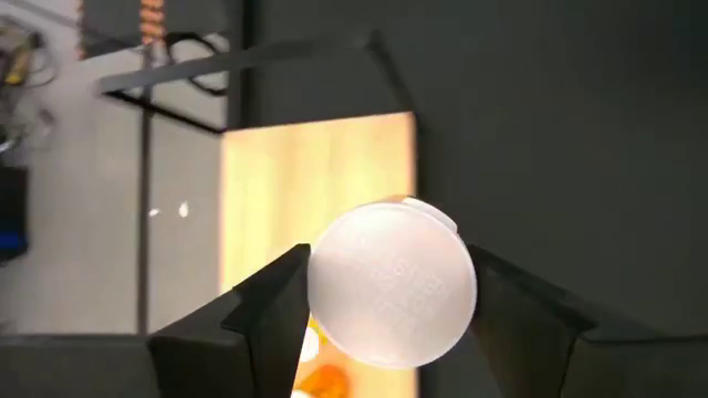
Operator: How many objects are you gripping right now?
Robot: Just one
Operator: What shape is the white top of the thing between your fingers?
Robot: It is round, like a disc.
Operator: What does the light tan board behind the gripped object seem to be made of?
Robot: It seems to be made of wood.
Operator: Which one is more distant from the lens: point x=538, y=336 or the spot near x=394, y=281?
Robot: the spot near x=394, y=281
